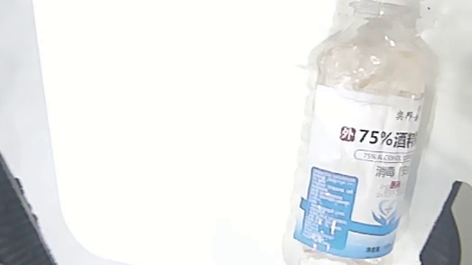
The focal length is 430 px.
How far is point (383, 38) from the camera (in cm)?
21.7
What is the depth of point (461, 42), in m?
0.241
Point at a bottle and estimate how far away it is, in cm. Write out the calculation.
Location: (372, 72)
Endpoints: (306, 119), (418, 135)
Apparent size = √((418 - 306)² + (135 - 119)²) = 113 px
Physical size ≈ 5.8 cm
Depth = focal length · physical size / apparent size = 430 · 5.8 / 113 = 22.1 cm
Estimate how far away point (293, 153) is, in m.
0.299
